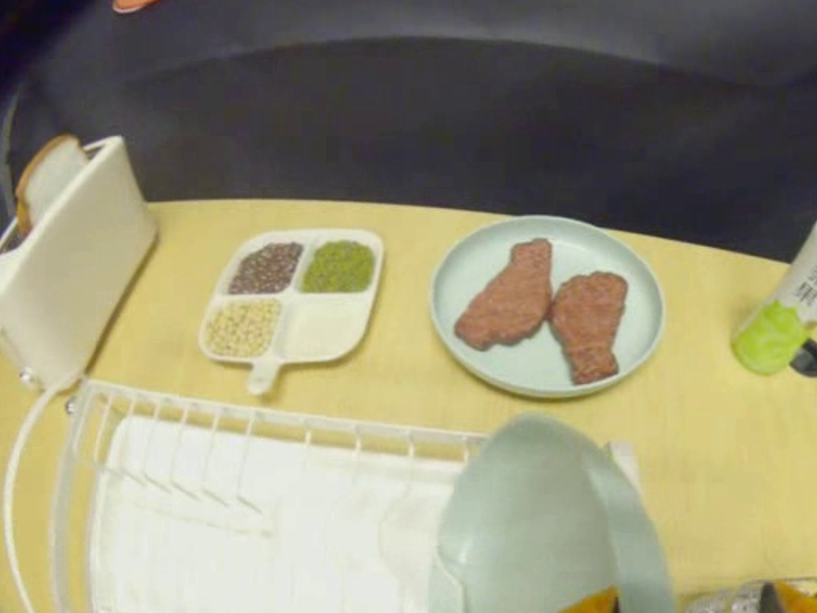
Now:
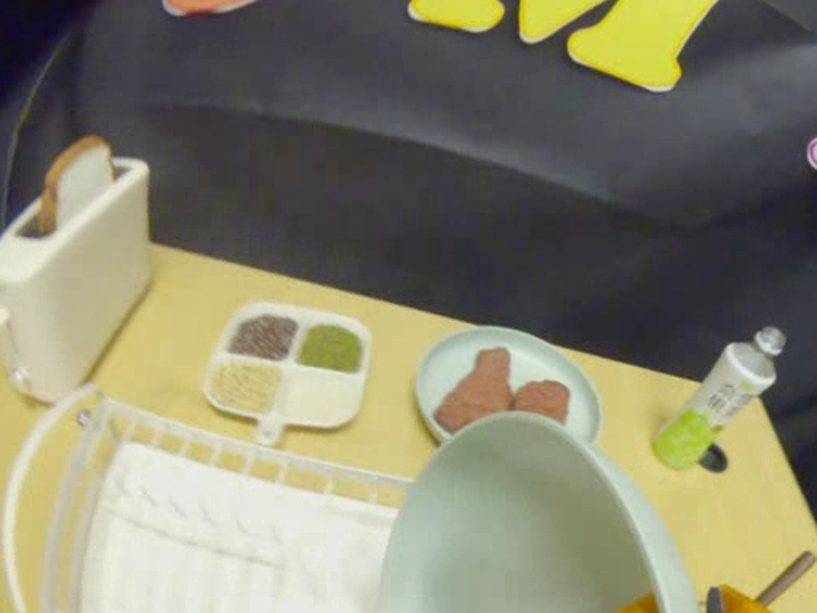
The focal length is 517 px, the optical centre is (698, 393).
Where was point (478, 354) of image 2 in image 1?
[513, 249]
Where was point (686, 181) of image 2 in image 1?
[754, 32]
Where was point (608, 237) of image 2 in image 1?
[667, 102]
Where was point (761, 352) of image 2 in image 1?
out of view
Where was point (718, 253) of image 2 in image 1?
[807, 114]
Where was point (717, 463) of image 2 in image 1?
[813, 364]
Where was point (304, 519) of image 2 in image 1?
[303, 475]
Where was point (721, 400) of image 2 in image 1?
[813, 290]
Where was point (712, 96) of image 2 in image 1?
out of view
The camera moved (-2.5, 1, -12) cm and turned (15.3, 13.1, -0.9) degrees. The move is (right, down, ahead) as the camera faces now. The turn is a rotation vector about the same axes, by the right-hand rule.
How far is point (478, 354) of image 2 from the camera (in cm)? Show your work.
Match in image 1: (513, 249)
Lens distortion: too large to triangulate
Depth by eye ≈ 55.3 cm
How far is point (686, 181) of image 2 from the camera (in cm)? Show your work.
Match in image 1: (754, 32)
Lens distortion: too large to triangulate
Depth by eye ≈ 62.5 cm
